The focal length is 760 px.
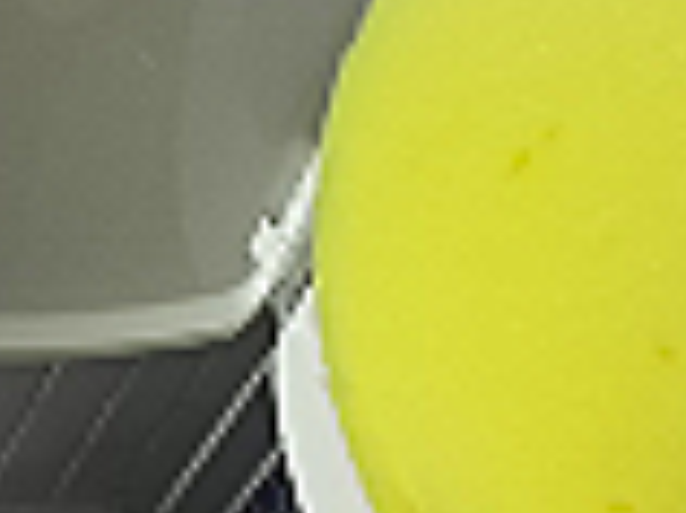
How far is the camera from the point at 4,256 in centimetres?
32.0

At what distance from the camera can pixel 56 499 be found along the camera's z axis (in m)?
0.890

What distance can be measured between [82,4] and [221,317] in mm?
142

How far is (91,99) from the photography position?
30.7 cm

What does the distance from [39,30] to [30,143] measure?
44mm

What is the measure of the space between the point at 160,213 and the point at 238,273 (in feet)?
0.152

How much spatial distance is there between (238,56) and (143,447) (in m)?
0.693

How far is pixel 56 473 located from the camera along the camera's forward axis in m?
0.865

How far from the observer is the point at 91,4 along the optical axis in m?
0.292

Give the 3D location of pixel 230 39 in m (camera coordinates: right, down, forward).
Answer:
(-0.044, -0.087, 0.310)

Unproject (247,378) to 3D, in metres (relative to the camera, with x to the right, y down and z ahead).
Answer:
(-0.111, 0.145, 0.917)

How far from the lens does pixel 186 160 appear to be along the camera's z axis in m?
0.328

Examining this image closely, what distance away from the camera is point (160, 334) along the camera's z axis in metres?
0.343

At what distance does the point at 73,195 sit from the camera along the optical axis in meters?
0.321

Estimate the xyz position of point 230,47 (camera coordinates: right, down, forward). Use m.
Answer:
(-0.044, -0.084, 0.311)

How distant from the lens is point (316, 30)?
316 mm
